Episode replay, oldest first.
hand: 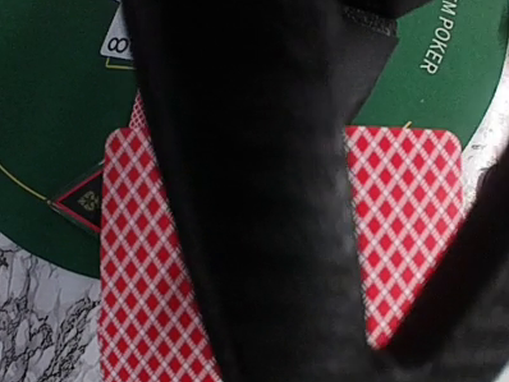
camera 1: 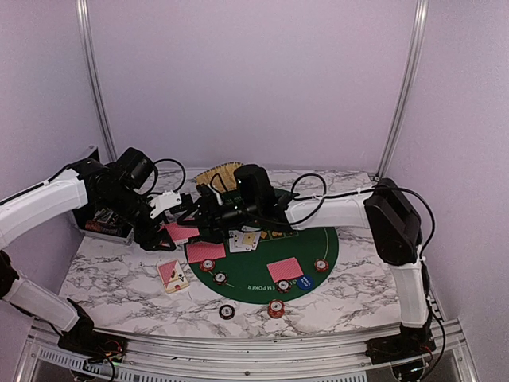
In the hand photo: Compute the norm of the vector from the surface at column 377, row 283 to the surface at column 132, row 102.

23.1 centimeters

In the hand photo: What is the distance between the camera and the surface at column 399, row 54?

About 25.9 centimeters.

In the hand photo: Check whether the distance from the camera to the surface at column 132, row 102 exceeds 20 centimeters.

Yes.

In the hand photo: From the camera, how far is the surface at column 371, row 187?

Approximately 6.9 centimeters.

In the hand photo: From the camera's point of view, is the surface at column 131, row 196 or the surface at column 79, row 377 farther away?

The surface at column 79, row 377 is more distant.

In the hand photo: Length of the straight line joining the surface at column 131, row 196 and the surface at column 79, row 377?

I get 23.1 centimeters.

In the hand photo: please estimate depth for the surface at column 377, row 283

Its depth is about 6.9 centimeters.

